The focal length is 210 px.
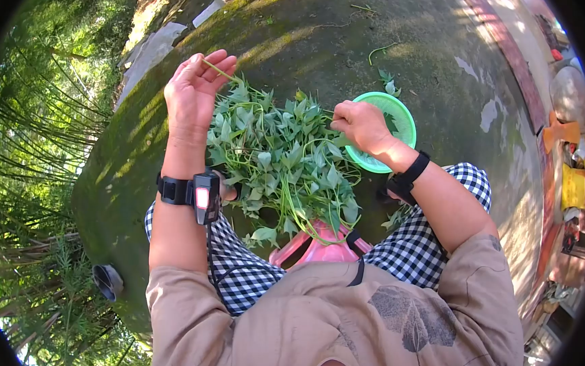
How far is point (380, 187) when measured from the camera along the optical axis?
728 mm

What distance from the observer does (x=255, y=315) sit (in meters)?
0.23

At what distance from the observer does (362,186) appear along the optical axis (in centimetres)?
75.0

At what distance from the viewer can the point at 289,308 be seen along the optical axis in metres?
0.23

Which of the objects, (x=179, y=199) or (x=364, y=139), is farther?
(x=364, y=139)

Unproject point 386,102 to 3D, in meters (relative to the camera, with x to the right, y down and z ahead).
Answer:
(0.355, -0.304, 0.688)

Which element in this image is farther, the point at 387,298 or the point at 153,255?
the point at 153,255

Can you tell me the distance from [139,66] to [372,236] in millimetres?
2268

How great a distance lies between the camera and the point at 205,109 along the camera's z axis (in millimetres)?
270

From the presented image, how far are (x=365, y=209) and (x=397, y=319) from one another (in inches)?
24.18

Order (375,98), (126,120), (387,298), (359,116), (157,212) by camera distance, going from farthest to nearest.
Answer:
(126,120), (375,98), (359,116), (157,212), (387,298)

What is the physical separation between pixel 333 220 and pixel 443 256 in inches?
12.82

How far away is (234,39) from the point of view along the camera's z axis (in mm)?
753

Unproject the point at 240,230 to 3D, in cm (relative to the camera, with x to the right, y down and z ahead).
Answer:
(-21.6, 20.0, 84.4)

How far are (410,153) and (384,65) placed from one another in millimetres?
654

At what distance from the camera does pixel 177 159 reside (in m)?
0.25

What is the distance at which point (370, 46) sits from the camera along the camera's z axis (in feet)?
2.33

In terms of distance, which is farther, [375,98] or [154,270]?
[375,98]

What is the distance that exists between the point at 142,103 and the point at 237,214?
0.75 meters

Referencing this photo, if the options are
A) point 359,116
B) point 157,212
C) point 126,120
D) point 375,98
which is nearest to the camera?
point 157,212

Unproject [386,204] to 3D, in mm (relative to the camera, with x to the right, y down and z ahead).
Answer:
(364, 80, 748)

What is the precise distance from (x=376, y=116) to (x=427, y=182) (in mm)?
132

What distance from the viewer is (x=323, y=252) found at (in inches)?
20.84
